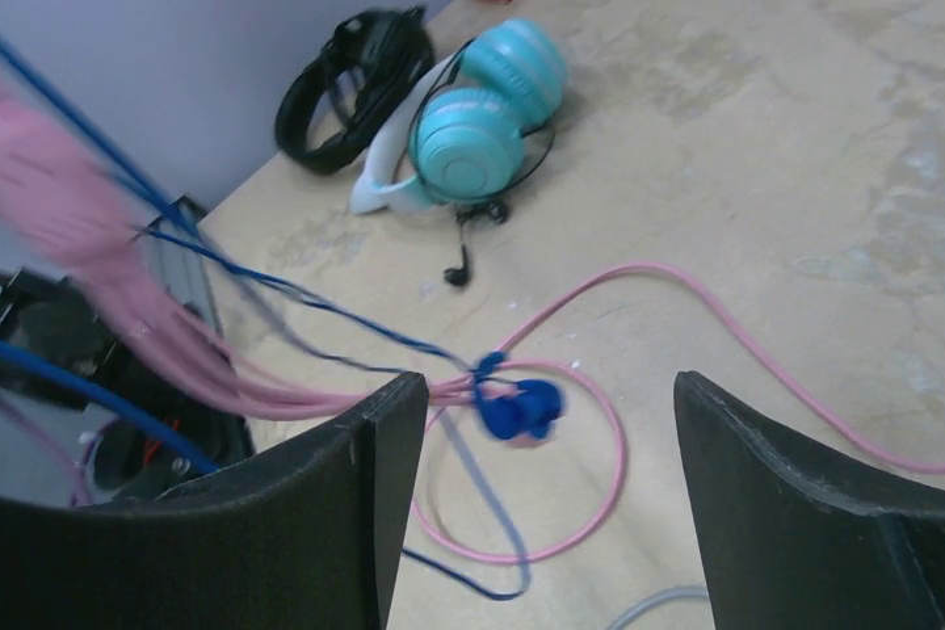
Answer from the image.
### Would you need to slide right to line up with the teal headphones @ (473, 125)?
no

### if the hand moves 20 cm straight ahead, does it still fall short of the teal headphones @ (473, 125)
yes

